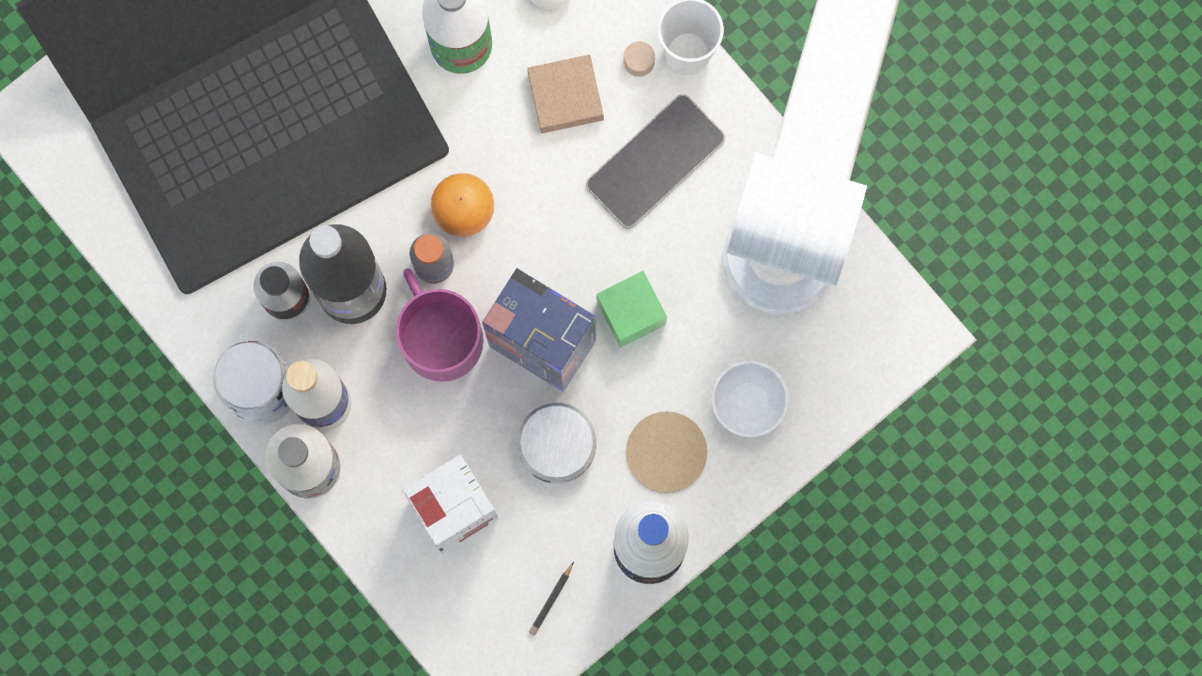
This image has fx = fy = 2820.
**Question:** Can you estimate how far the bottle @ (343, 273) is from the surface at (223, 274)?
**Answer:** 0.26m.

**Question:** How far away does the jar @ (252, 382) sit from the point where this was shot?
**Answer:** 2.95m.

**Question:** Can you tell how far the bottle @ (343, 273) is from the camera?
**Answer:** 2.86m.

